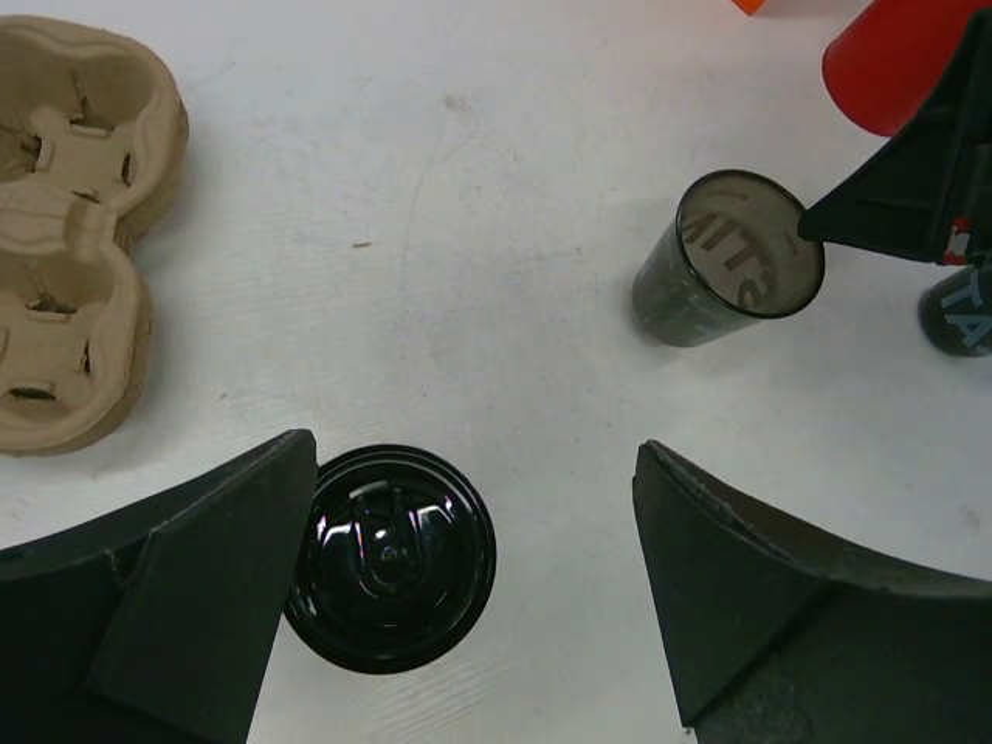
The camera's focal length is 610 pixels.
To help someone find the cup, should I tell them to look right of the black lid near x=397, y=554 in the image? Answer: yes
Between the claim that the black lid is further left than the cup and the claim that the cup is further left than the black lid, which is correct, the second claim or the first claim? Answer: the first claim
If a horizontal line swept down the image from its top edge, which would it touch first, the cup or the black lid? Answer: the cup
